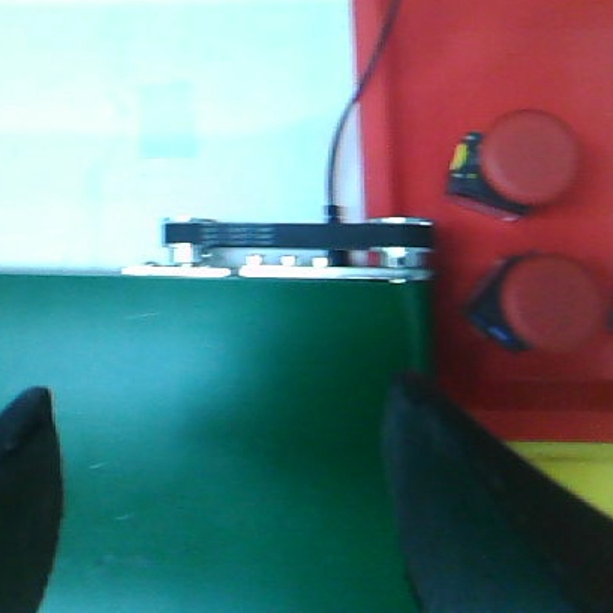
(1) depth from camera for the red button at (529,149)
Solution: 288 millimeters
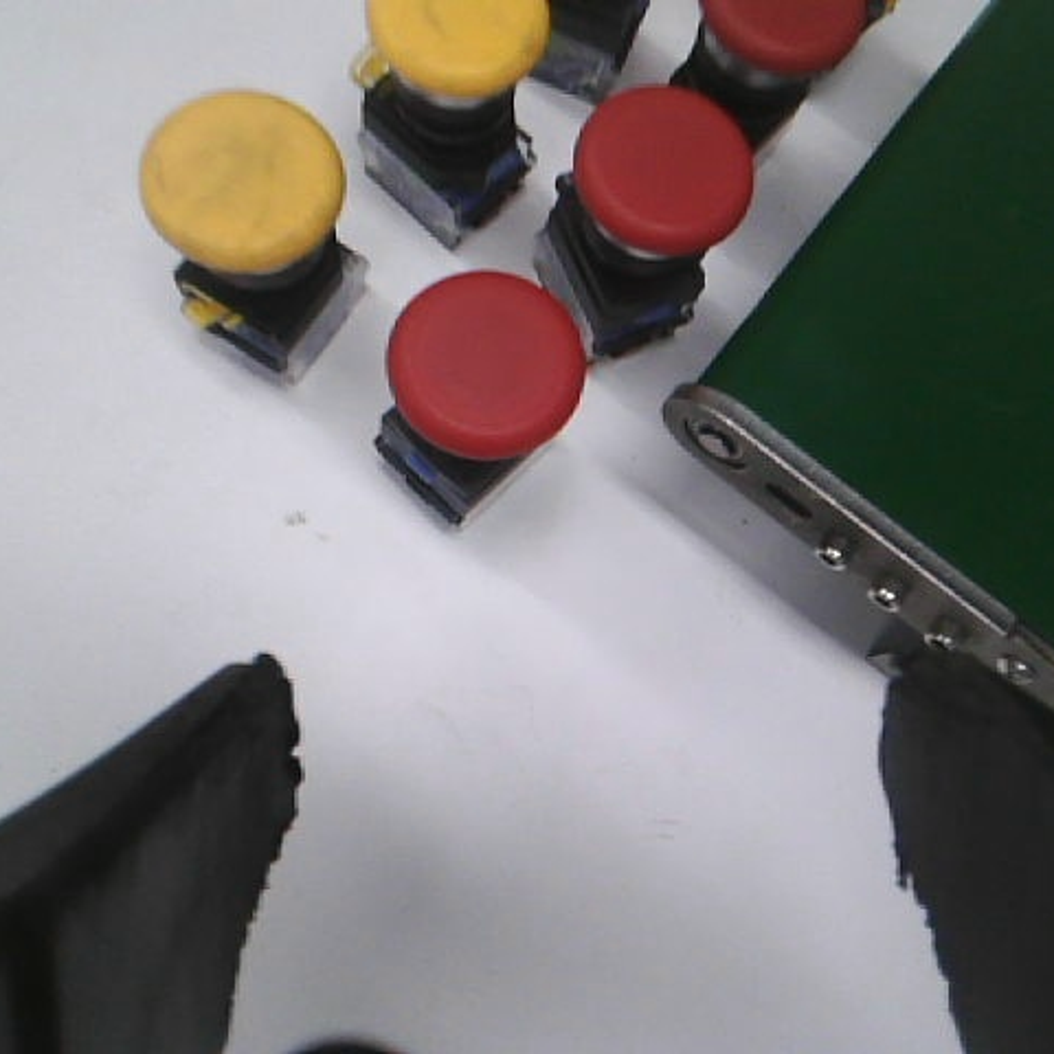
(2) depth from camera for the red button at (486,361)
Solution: 206 millimeters
